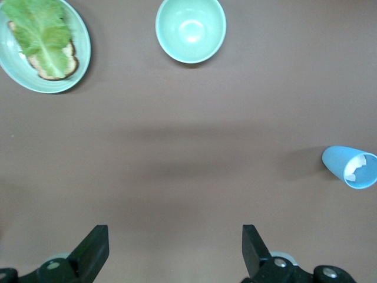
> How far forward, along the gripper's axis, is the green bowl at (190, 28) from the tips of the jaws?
33.6 cm
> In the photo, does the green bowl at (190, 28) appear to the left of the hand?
no
